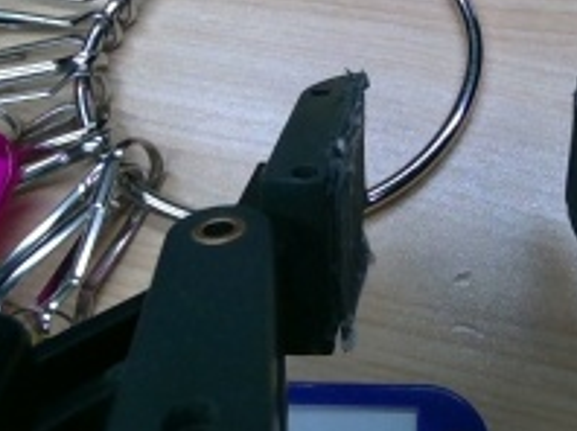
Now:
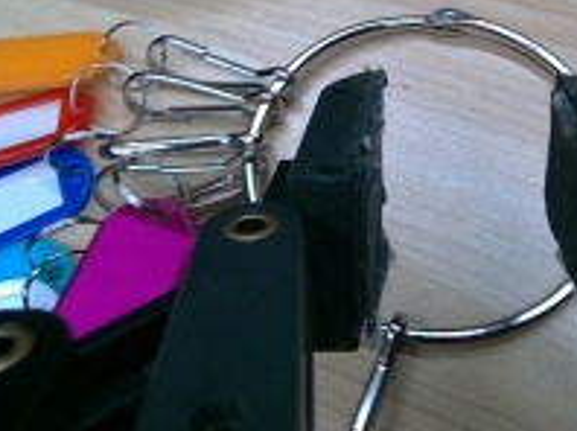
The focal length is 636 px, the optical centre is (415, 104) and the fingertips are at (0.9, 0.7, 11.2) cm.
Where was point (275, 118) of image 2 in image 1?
[113, 42]
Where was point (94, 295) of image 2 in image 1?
out of view
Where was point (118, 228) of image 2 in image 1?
out of view
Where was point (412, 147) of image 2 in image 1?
[259, 46]
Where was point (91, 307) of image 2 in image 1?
out of view
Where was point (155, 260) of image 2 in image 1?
out of view
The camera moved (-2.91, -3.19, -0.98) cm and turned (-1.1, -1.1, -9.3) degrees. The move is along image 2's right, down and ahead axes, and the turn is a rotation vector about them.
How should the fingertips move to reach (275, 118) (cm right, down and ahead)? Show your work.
In image 1: (113, 42)
Lens distortion: small
With the camera's turn undone = (113, 42) rotated by (1.1, 1.1, 9.3) degrees = (142, -16)
Shift in y = -16 - 118 = -134 px
Pixels from centre = -16 - 104 = -120 px
Depth = (focal length × move down - pixels from centre × move ahead) / shift = (636 × (-3.19) - (-120) × (-0.98)) / (-134) = (-2028.84 - 117.6) / (-134) = -2146.44 / (-134) = 16.0 cm
Right of the camera = (x - centre x) × depth / focal length = (275 - 415) × 16.0 / 636 = -3.5 cm
Down from the camera = (y - centre y) × depth / focal length = (118 - 104) × 16.0 / 636 = 0.4 cm
Offset = (right, down, depth) - fingertips = (-3.5, 0.4, 16.0) - (0.9, 0.7, 11.2) = (-4.4, -0.3, 4.8) cm
Between the fingers? no
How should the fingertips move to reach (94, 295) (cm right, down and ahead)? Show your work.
In image 1: out of view, so can't triangulate
Estimated depth ≈ 12.4 cm
Right of the camera = (x - centre x) × depth / focal length = (94 - 415) × 12.4 / 636 = -6.3 cm
Down from the camera = (y - centre y) × depth / focal length = (295 - 104) × 12.4 / 636 = 3.7 cm
Offset = (right, down, depth) - fingertips = (-6.3, 3.7, 12.4) - (0.9, 0.7, 11.2) = (-7.2, 3.0, 1.2) cm
Between the fingers? no
